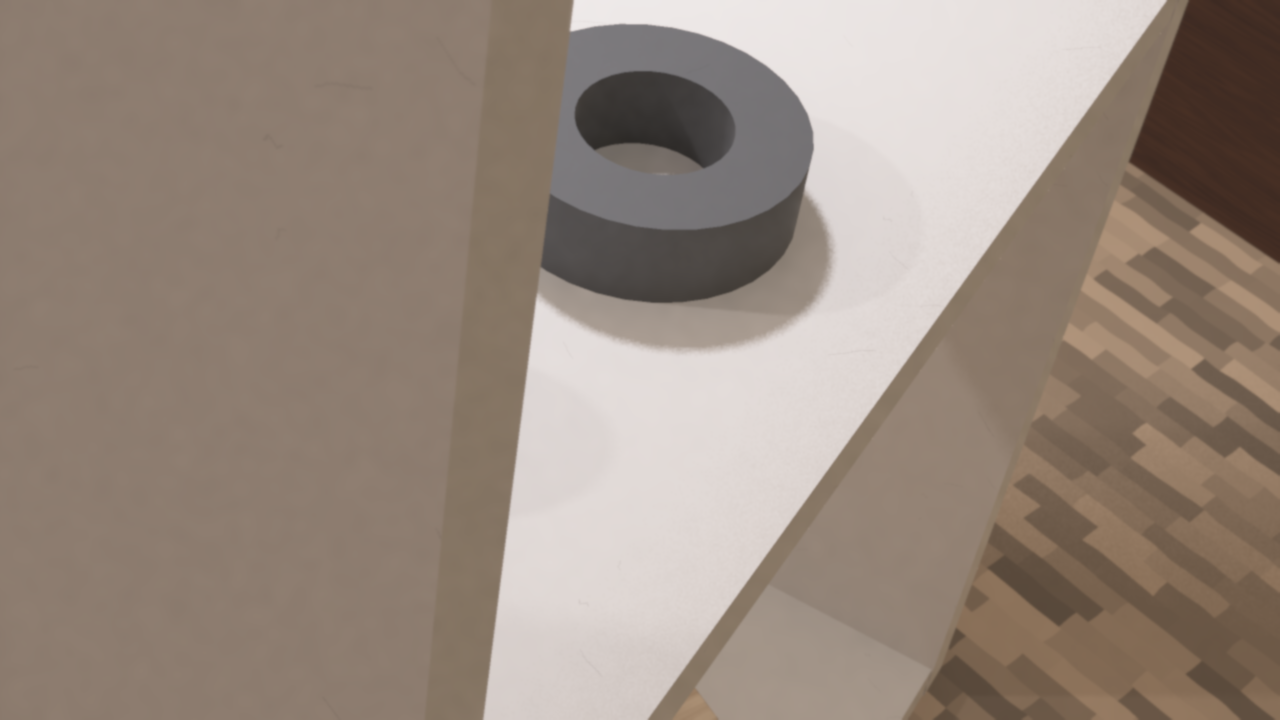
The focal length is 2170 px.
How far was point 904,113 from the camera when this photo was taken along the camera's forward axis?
46.9 cm

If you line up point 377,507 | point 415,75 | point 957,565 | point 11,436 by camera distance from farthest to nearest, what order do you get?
point 957,565 → point 11,436 → point 377,507 → point 415,75

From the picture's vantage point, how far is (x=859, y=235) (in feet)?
1.439

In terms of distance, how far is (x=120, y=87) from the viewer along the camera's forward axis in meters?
0.201

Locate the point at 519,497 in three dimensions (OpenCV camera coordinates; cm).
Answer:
(-2.1, 2.4, 37.8)

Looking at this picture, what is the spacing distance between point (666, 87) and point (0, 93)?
24.0cm

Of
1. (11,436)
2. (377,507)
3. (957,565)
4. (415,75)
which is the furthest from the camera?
(957,565)

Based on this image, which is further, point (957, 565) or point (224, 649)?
point (957, 565)

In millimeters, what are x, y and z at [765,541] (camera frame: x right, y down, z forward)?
(22, 32, 378)

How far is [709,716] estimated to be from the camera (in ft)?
2.108

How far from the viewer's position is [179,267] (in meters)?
0.213

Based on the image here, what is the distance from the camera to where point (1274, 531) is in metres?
0.803

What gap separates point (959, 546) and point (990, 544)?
0.349ft

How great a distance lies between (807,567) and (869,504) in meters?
0.044

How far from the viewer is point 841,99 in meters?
0.469

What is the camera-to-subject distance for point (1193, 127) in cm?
222.3

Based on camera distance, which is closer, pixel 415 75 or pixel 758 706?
pixel 415 75

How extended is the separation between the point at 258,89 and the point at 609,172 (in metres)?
0.224

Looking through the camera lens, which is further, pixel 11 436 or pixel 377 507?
pixel 11 436

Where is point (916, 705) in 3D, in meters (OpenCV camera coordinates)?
(0.093, 0.116, 0.726)

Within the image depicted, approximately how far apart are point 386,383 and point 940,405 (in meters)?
0.454

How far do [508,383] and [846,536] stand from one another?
0.497 metres

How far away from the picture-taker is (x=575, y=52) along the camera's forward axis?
0.438 m
